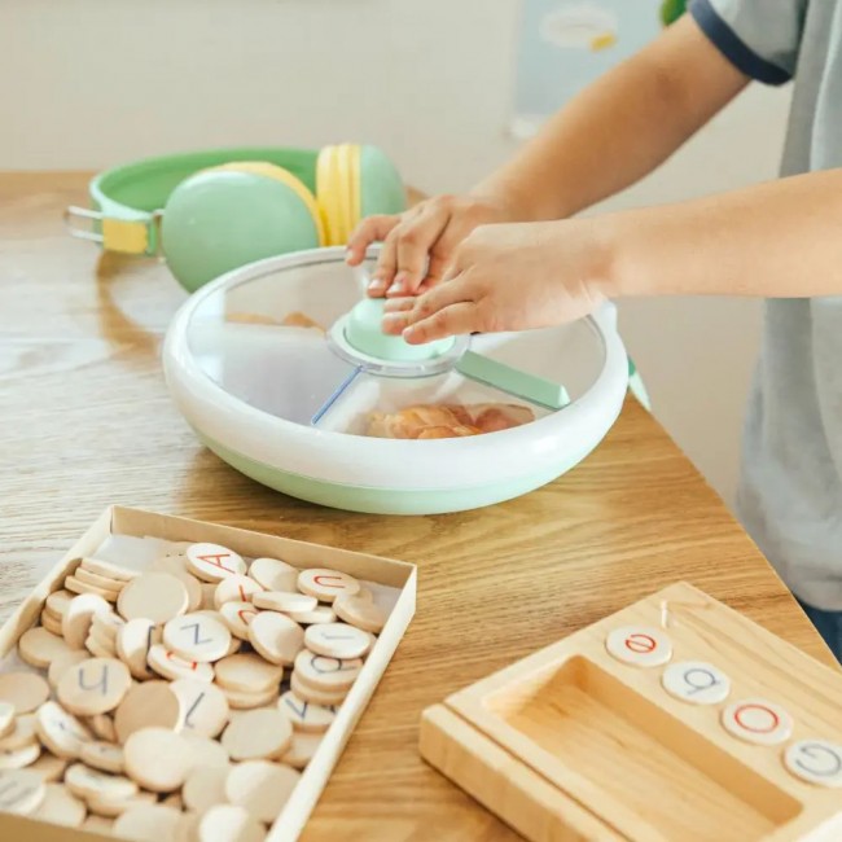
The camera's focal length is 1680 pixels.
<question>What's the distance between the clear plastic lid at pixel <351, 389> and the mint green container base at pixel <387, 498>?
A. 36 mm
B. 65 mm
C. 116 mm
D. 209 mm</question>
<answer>B</answer>
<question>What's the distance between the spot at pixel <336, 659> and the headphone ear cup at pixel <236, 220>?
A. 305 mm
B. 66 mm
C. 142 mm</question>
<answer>A</answer>
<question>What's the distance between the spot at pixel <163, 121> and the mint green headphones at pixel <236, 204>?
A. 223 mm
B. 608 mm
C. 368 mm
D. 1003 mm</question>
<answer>C</answer>
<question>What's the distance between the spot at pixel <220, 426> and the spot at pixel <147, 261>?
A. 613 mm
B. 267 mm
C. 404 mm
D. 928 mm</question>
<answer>B</answer>
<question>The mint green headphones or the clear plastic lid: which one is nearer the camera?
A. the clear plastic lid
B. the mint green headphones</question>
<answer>A</answer>
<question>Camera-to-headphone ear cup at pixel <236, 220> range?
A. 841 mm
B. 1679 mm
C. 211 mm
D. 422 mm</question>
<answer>A</answer>
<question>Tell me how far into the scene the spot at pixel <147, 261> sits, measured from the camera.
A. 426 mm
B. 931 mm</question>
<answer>B</answer>
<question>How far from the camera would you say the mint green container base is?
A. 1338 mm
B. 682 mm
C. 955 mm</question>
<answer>B</answer>
